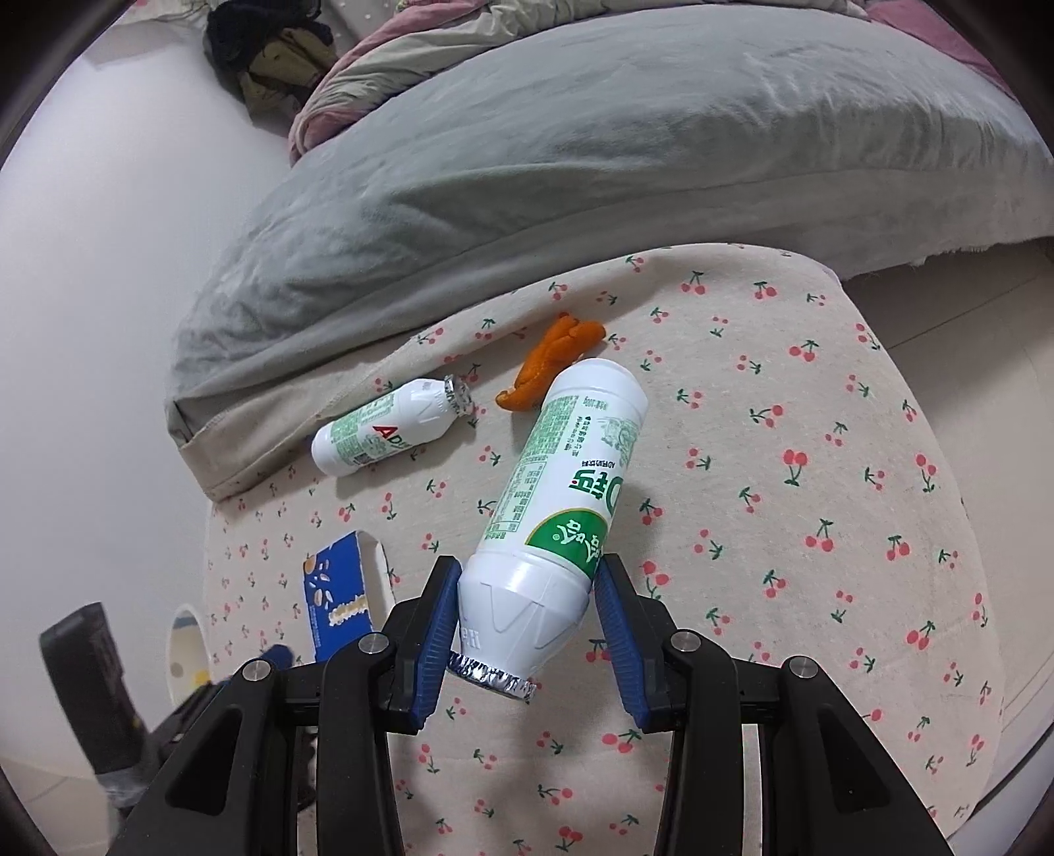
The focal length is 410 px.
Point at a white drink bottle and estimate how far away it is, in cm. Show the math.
Position in the image: (567, 488)
Edges: (499, 502), (602, 551)
Apparent span = sqrt((602 - 499)**2 + (551 - 502)**2) = 114 px
True span ~ 3.3 cm
Depth = focal length * true span / apparent span = 410 * 3.3 / 114 = 11.9 cm
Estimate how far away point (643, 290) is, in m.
0.215
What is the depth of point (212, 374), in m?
0.238
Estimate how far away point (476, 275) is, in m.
0.227
